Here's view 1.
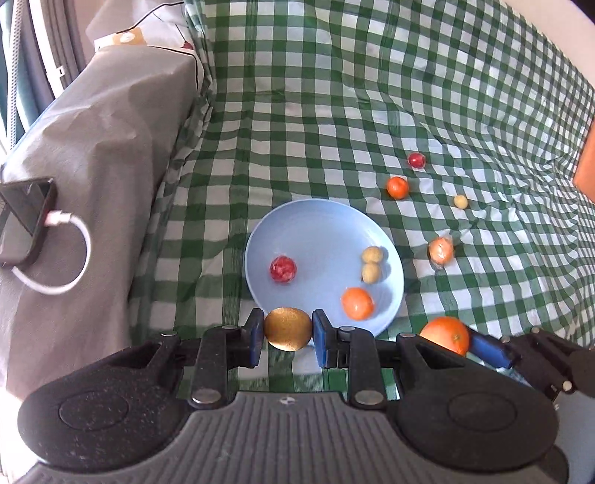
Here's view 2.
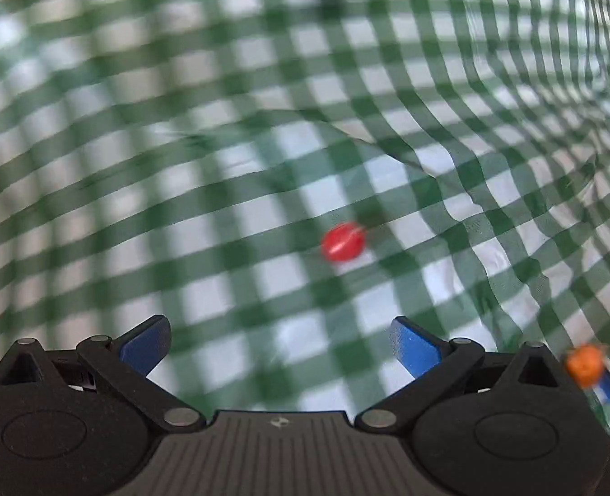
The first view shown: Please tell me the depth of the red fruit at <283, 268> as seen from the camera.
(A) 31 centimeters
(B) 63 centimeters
A
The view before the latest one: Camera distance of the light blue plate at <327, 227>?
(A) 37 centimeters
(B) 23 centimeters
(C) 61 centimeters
A
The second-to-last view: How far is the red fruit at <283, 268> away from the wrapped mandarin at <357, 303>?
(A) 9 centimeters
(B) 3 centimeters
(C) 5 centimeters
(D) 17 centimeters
A
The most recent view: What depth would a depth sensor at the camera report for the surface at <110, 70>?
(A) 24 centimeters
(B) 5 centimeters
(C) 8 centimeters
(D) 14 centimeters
A
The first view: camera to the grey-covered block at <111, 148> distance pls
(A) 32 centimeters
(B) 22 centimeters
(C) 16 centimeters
B
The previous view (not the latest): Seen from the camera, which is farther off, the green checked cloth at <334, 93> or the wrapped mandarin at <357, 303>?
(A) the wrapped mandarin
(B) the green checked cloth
B
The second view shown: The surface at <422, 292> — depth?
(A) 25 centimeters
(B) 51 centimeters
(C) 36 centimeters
A
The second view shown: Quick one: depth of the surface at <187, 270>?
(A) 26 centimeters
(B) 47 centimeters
A
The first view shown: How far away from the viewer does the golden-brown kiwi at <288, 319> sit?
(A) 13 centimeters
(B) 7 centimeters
A
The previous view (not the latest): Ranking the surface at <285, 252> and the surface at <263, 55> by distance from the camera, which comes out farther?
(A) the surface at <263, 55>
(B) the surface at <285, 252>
A
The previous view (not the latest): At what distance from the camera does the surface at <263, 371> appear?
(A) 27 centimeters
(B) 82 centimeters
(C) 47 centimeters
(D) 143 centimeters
A
